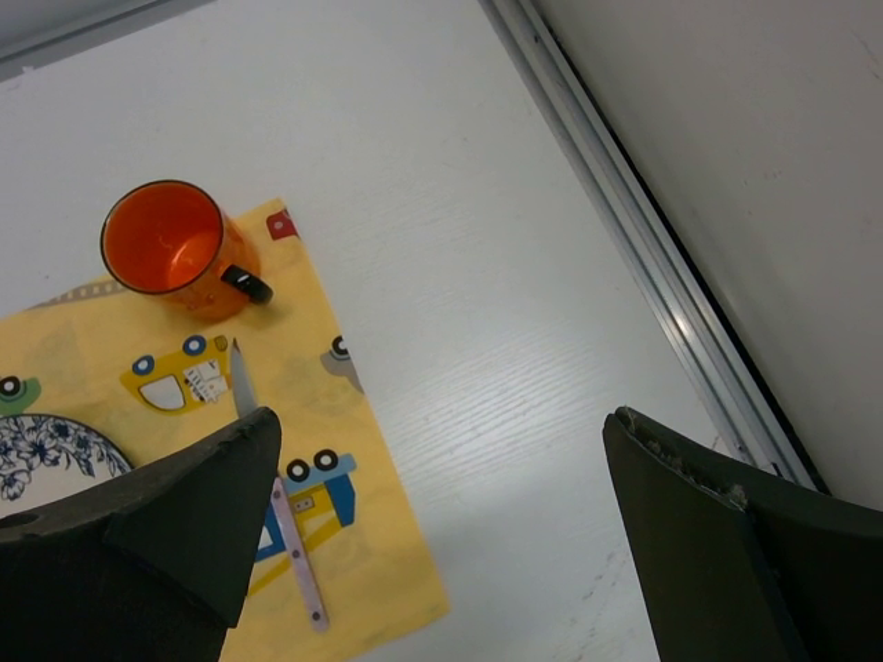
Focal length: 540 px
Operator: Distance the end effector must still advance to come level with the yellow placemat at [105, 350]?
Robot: 20.5 centimetres
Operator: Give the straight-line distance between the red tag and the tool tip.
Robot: 36.5 centimetres
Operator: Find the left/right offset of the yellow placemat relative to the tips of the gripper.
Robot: 27.8 centimetres to the left
